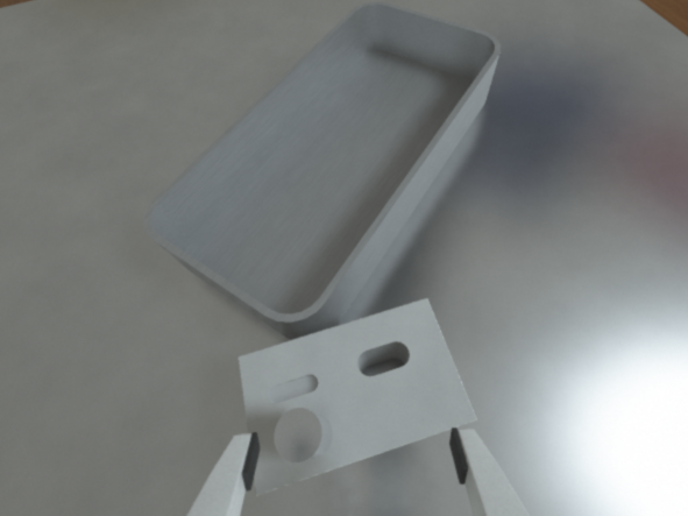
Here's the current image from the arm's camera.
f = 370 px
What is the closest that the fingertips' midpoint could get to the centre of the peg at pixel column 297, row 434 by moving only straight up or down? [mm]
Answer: 28 mm.
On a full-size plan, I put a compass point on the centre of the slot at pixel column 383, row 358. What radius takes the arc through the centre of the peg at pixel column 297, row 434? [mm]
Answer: 55 mm.
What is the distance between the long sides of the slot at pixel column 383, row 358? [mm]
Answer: 15 mm.
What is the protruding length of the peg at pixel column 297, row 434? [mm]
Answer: 37 mm.
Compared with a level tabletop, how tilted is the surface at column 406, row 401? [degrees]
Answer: 0 deg.
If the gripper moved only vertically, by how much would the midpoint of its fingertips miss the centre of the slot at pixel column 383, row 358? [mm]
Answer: 42 mm.
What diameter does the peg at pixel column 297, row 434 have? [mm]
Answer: 22 mm.
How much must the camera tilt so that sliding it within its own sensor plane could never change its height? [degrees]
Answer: 26 deg.
